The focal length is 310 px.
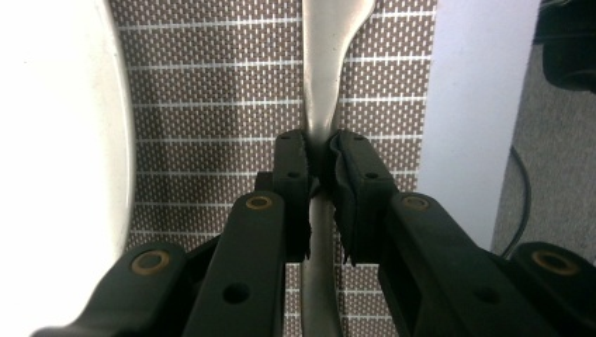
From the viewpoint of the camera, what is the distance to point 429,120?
0.341 ft

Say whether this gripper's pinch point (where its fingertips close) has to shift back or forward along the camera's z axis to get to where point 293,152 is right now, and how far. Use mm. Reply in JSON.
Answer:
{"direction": "back", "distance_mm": 25}

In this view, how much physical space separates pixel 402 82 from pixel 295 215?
0.058 m

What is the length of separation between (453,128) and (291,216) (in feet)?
0.219

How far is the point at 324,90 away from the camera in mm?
95

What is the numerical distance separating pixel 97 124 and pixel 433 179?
0.118 m

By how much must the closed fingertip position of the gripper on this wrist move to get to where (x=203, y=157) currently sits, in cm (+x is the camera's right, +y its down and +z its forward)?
(-4.6, -1.0, 0.1)

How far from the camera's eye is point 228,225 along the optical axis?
0.217ft

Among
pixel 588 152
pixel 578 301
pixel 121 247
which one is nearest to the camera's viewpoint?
pixel 578 301

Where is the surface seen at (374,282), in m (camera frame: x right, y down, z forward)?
(0.032, 0.048, 0.126)

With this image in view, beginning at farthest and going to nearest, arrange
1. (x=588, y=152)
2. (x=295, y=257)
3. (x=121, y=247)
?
(x=588, y=152), (x=121, y=247), (x=295, y=257)

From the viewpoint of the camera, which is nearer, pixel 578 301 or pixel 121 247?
pixel 578 301

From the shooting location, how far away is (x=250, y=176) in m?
0.115

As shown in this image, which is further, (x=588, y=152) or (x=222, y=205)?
(x=588, y=152)

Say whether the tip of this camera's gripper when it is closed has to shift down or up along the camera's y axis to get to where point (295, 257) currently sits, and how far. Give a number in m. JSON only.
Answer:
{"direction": "down", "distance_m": 0.018}

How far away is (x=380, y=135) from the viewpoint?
4.20 inches

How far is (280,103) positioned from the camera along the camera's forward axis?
0.105 m

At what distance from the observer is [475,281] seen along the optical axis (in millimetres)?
51

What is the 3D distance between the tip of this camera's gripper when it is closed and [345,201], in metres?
0.032

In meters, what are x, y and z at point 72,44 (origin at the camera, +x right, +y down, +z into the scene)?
(-0.070, -0.039, 0.094)

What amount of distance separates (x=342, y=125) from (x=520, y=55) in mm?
61

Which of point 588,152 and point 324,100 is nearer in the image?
point 324,100

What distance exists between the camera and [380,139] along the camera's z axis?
4.22 inches

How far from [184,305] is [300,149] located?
50mm

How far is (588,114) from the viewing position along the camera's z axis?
0.639m

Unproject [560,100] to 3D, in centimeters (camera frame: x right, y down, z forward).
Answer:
(55.4, -14.2, 63.4)

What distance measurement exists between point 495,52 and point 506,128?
1.03 inches
